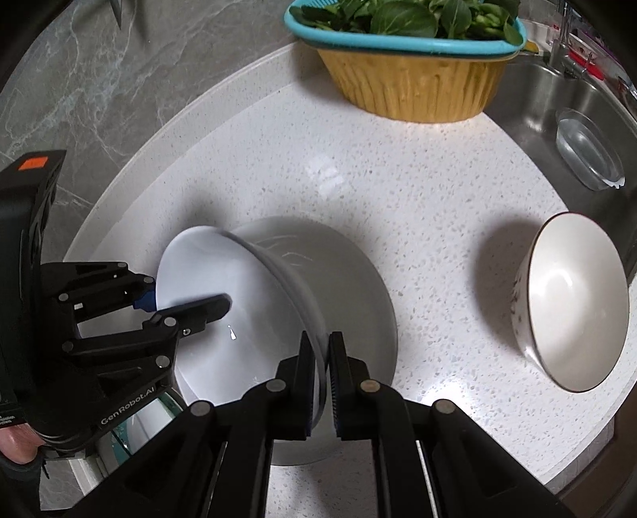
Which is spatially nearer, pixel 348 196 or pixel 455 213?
pixel 455 213

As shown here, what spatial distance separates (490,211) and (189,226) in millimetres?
340

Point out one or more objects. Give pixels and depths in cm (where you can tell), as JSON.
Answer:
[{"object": "yellow basin", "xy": [410, 90], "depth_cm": 18.5}, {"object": "small white bowl", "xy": [575, 303]}, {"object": "sink", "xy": [559, 102]}, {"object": "clear glass dish", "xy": [591, 158]}]

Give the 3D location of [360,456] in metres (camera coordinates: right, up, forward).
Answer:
(0.036, -0.163, 0.154)

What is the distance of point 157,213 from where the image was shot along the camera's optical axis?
32.3cm

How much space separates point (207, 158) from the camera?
0.319 meters

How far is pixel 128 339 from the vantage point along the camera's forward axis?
0.090m

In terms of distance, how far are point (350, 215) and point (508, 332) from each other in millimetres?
175

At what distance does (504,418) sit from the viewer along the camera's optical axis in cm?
12.6

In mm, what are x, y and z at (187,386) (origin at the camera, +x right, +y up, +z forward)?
(-88, -83, 131)

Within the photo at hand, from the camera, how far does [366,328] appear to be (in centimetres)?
16.4

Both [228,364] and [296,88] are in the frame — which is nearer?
[228,364]

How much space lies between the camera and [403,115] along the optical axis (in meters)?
0.226

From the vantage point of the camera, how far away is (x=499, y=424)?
126 mm

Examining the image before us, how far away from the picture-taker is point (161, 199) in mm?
331

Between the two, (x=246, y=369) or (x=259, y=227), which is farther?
(x=259, y=227)

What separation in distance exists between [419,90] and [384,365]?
0.243 m

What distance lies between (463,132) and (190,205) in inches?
13.82
